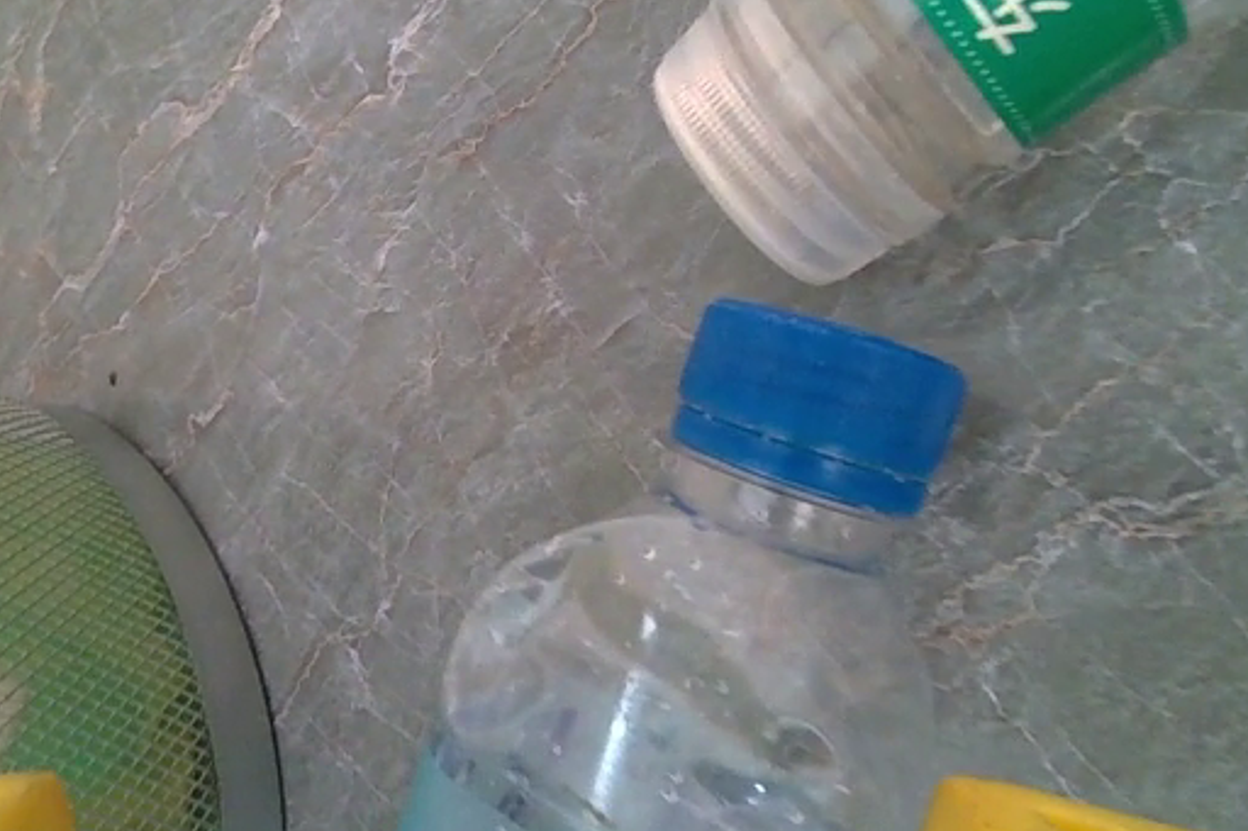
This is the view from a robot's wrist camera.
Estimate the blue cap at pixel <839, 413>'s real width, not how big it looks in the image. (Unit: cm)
about 1.8 cm
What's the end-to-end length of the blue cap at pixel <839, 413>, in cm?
about 3.0 cm
